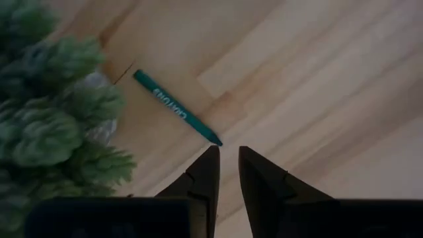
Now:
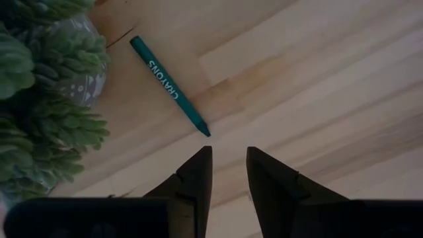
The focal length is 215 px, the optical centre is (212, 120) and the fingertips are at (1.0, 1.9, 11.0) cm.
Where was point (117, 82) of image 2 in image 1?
[129, 115]
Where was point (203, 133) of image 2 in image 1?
[216, 144]
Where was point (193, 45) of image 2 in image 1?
[189, 67]
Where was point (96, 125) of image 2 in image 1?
[125, 160]
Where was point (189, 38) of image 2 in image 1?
[184, 61]
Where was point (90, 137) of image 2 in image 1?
[122, 172]
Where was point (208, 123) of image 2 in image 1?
[218, 134]
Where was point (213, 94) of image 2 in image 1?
[218, 107]
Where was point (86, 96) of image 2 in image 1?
[106, 134]
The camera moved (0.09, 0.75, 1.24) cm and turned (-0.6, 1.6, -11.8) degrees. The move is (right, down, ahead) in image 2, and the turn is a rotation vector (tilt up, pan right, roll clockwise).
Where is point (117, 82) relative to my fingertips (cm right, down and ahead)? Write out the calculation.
Same point in image 1: (129, 115)
Lens distortion: small
With the camera's turn undone = (129, 115) rotated by (0.6, -1.6, 11.8) degrees = (125, 95)
Disparity in y = 95 - 82 = 13 px
Pixels from centre = 95 - 120 = -25 px
Depth = (focal length * move down - pixels from centre * move ahead) / disparity = (215 * 0.75 - (-25) * 1.24) / 13 = (161.25 - (-31)) / 13 = 192.25 / 13 = 14.8 cm
Right of the camera = (x - centre x) * depth / focal length = (117 - 212) * 14.8 / 215 = -6.5 cm
Down from the camera = (y - centre y) * depth / focal length = (82 - 120) * 14.8 / 215 = -2.6 cm
From the fingertips = (right, down, depth) - fingertips = (-6.5, -2.6, 14.8) - (1.0, 1.9, 11.0) = (-7.5, -4.5, 3.8) cm
Between the fingers? no
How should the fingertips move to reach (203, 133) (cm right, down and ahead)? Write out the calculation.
Same point in image 1: (216, 144)
Lens distortion: small
With the camera's turn undone = (216, 144) rotated by (0.6, -1.6, 11.8) degrees = (205, 141)
Disparity in y = 141 - 133 = 8 px, too small to triangulate
Estimated depth ≈ 16.7 cm
Right of the camera = (x - centre x) * depth / focal length = (203 - 212) * 16.7 / 215 = -0.7 cm
Down from the camera = (y - centre y) * depth / focal length = (133 - 120) * 16.7 / 215 = 1.0 cm
From the fingertips = (right, down, depth) - fingertips = (-0.7, 1.0, 16.7) - (1.0, 1.9, 11.0) = (-1.7, -0.9, 5.7) cm
Between the fingers? no
